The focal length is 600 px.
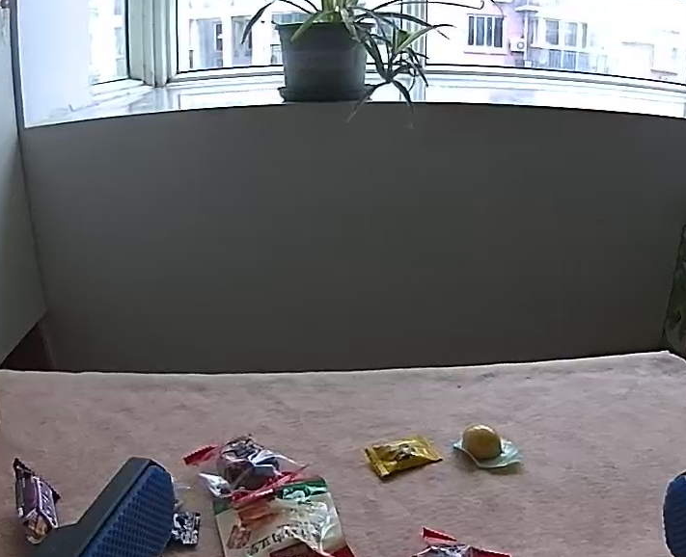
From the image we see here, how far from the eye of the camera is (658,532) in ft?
1.017

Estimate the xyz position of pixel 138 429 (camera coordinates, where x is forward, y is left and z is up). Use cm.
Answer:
(44.2, 16.4, -11.7)

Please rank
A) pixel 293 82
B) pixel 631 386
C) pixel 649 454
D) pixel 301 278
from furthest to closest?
pixel 301 278 > pixel 293 82 > pixel 631 386 > pixel 649 454

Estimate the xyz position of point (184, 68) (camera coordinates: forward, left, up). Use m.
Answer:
(1.569, 0.457, 0.589)

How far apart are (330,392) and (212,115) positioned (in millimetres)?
532

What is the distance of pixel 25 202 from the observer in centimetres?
88.9

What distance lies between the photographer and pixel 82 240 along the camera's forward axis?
36.24 inches

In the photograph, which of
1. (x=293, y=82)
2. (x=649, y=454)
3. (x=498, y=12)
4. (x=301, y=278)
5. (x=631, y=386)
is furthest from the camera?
(x=498, y=12)

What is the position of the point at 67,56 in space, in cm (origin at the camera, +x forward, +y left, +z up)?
(97.7, 52.7, 41.4)

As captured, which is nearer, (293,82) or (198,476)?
(198,476)

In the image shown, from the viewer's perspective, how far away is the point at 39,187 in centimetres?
88.7

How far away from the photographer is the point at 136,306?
962mm

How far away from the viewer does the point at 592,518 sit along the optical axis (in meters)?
0.330

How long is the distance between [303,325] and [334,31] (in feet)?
1.525

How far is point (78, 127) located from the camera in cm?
85.4

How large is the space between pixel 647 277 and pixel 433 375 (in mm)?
641

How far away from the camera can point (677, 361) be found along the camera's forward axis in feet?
1.589

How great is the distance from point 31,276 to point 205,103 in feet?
1.338

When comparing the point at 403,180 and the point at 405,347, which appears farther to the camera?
the point at 405,347

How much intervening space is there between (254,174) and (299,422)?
1.702ft

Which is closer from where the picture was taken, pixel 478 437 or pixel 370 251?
pixel 478 437

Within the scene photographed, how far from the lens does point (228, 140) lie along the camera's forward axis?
34.02 inches

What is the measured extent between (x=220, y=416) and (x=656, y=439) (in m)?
0.341
